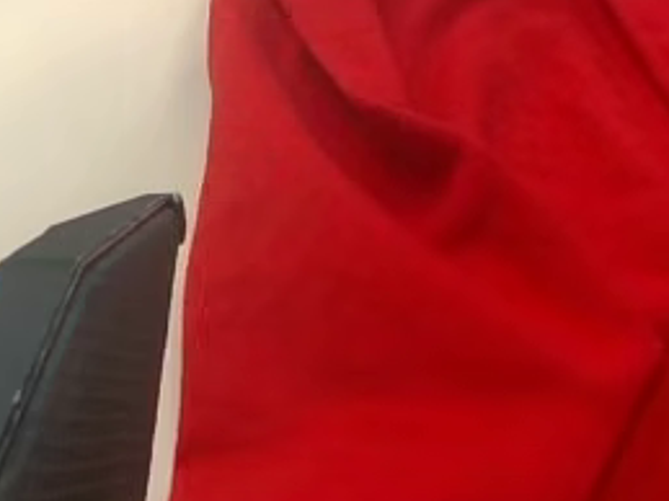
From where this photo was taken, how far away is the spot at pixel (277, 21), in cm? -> About 32.1 centimetres.
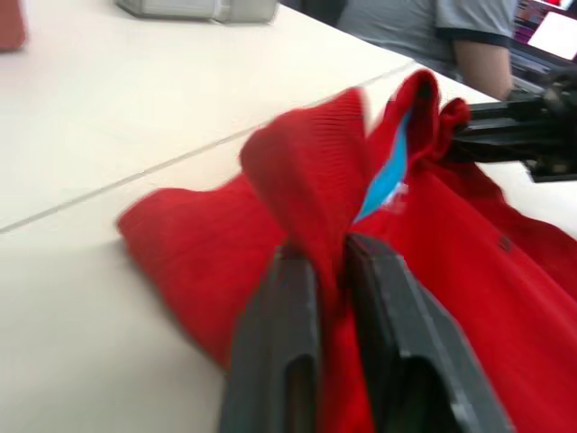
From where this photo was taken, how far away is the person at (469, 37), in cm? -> About 79.3 centimetres.
